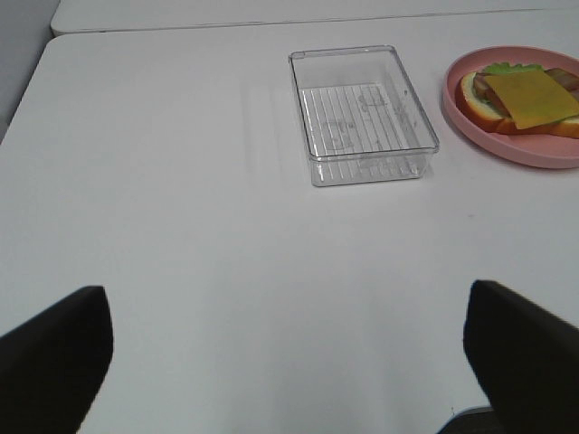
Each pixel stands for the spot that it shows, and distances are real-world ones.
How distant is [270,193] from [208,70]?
0.789ft

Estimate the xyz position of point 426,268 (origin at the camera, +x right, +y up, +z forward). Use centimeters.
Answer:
(12.8, -6.6, 41.3)

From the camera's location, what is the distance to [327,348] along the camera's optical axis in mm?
364

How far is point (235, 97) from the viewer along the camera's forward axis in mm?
577

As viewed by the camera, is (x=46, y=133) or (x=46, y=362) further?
(x=46, y=133)

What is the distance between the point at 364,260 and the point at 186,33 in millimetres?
457

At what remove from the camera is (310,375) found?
350mm

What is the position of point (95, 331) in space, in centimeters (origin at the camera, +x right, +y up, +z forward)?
(-4.7, -3.3, 11.0)

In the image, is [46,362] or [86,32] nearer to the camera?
[46,362]

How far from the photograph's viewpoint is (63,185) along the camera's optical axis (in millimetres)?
478

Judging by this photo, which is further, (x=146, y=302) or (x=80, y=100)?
(x=80, y=100)

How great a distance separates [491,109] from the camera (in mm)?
522

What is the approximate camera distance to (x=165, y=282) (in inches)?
15.88

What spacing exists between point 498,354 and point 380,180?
383mm

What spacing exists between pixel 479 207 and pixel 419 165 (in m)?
0.074

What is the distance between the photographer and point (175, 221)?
44.7cm

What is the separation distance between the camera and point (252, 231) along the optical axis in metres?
0.440

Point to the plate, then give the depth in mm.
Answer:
(458, 117), 524 mm
